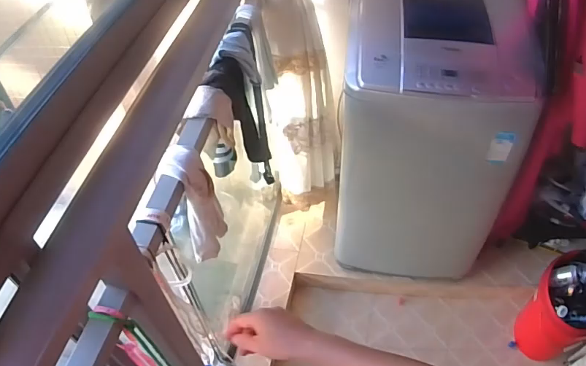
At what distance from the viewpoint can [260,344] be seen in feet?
1.684

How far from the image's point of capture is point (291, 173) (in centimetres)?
151.0

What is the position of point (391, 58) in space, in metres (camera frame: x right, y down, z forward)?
(0.225, -0.261, 0.952)

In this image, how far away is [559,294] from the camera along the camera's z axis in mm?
1198

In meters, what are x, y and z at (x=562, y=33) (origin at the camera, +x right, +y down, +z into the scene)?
(0.603, -0.270, 0.805)

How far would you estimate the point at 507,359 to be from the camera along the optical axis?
1.408 metres

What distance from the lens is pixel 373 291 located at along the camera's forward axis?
1559 mm

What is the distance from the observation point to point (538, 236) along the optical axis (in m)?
1.425

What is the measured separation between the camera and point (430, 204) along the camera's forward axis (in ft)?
3.955

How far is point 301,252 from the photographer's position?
5.271 feet

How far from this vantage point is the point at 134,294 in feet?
1.864
